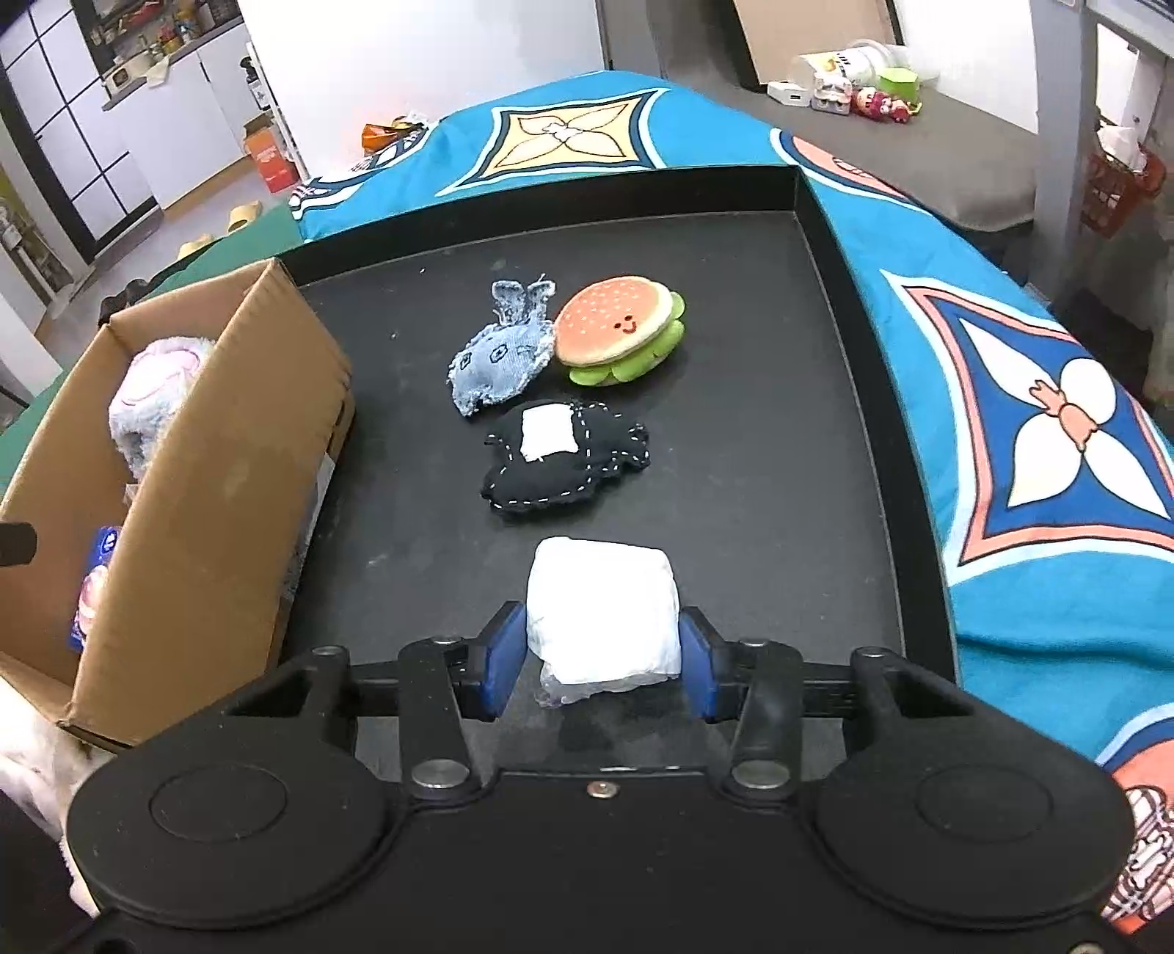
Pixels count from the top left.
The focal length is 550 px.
I'd like to know the width of the burger plush. Use inches. Format: JSON

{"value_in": 2.2}

Figure out the length of the black fabric toy located at (552, 448). Use inches. Format: JSON

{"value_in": 2.5}

